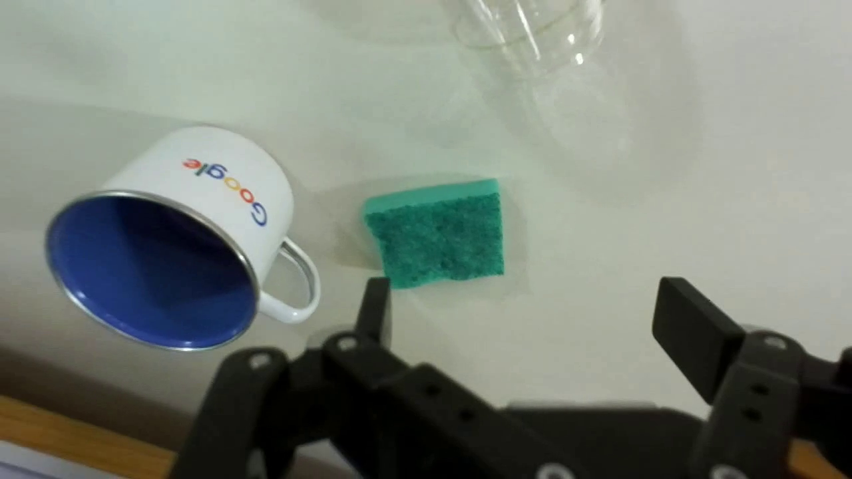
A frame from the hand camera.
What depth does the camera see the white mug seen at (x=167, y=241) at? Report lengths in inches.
11.9 inches
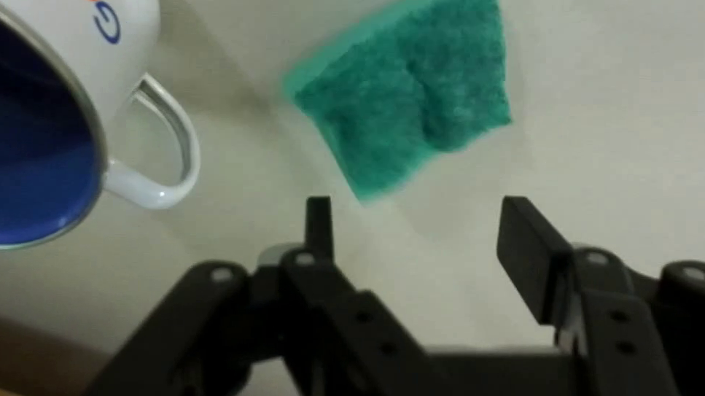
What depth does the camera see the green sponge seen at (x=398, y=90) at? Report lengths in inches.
8.6 inches
